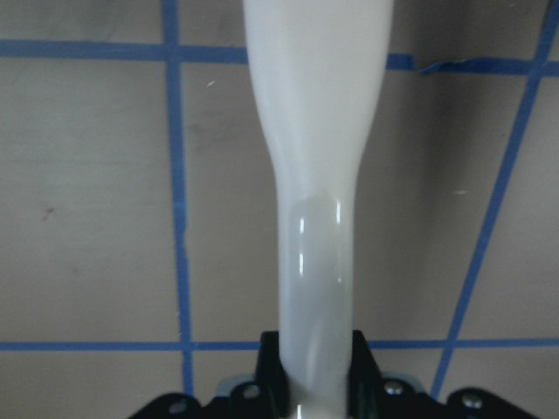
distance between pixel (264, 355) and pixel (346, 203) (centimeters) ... 5.9
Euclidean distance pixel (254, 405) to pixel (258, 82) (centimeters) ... 9.0
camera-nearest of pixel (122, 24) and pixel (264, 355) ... pixel (264, 355)
